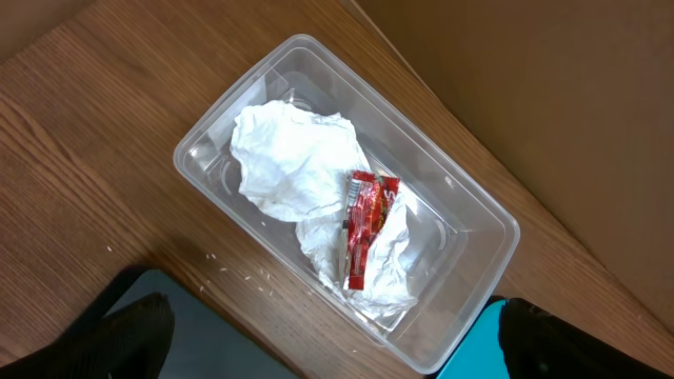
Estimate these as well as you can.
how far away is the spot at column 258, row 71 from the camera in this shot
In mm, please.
About 320 millimetres
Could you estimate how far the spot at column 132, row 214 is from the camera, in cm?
About 37.7 centimetres
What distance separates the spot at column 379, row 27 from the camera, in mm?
About 484 millimetres
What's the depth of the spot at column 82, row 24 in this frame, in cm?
About 39.8 centimetres
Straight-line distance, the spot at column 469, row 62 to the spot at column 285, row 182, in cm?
About 26.8 centimetres
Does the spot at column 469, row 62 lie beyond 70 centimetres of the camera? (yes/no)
No
